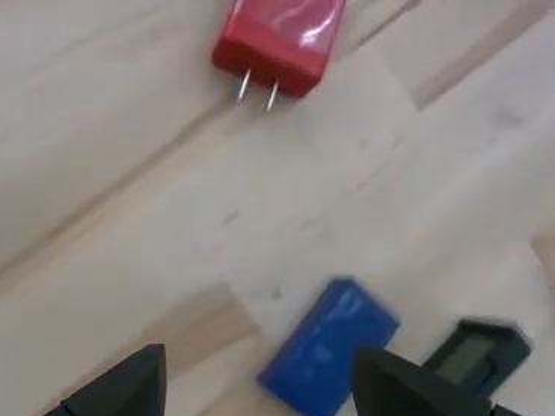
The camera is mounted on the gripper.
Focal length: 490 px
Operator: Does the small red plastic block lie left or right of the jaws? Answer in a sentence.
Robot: Horizontally, the small red plastic block is offset from the gripper to the right.
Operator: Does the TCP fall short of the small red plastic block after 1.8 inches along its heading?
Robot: Yes.
